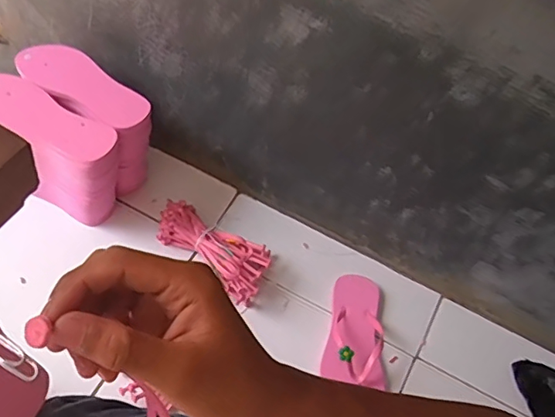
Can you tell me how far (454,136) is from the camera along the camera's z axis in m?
0.694

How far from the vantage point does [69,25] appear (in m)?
0.890

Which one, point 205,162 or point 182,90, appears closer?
point 182,90

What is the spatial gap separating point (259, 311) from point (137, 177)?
1.013ft

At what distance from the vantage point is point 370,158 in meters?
0.787

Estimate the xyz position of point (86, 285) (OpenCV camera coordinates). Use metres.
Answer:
(-0.087, 0.035, 0.230)

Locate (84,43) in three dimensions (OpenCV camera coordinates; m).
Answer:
(-0.333, -0.280, 0.900)

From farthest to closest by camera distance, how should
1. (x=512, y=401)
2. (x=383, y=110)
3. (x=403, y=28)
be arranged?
(x=512, y=401) > (x=383, y=110) > (x=403, y=28)

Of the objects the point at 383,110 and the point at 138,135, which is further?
the point at 138,135

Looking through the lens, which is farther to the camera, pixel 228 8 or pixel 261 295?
pixel 261 295

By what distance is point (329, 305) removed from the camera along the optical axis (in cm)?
86.3

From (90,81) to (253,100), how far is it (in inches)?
10.22

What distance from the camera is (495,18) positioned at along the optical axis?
575mm

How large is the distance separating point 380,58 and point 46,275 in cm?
59.7

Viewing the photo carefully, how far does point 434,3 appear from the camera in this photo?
597 millimetres

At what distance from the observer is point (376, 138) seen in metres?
0.758

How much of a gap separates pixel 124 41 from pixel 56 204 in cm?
29.9

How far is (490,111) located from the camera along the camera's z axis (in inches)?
25.58

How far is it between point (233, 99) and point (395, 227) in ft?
1.049

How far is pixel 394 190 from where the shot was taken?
807mm

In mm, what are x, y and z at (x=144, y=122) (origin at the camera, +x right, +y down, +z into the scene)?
(-210, -132, 819)

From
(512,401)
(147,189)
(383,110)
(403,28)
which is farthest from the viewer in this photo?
(147,189)

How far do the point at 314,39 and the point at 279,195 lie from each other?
303 mm
